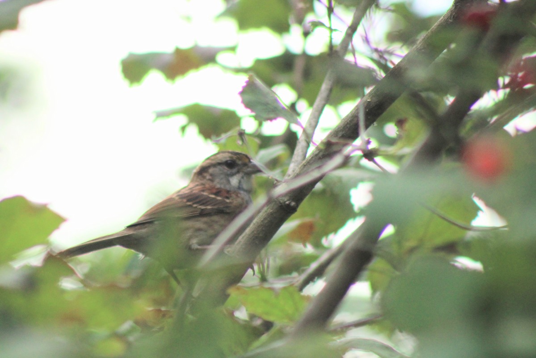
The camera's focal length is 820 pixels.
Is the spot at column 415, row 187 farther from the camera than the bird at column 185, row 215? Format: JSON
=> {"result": false}
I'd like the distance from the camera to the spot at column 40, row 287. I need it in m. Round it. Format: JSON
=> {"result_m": 0.26}
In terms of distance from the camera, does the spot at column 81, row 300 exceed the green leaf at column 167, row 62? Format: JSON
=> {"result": false}
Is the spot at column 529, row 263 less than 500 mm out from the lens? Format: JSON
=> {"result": true}
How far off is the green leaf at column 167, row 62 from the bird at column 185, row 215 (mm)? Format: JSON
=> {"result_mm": 108}
